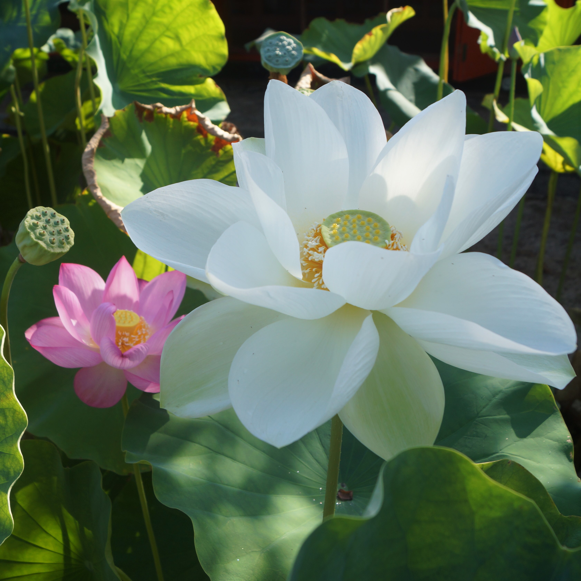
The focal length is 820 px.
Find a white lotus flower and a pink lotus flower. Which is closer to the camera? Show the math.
White lotus flower: at (349, 290), depth ≈ 48.4 cm
Pink lotus flower: at (110, 329), depth ≈ 63.3 cm
Compare the depths: 48.4 < 63.3
Answer: white lotus flower
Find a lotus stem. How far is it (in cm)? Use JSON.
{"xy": [21, 143], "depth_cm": 115.5}
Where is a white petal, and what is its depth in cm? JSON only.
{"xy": [484, 309], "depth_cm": 48.3}
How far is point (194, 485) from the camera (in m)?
0.626
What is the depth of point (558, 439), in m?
0.676
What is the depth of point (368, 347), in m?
0.466
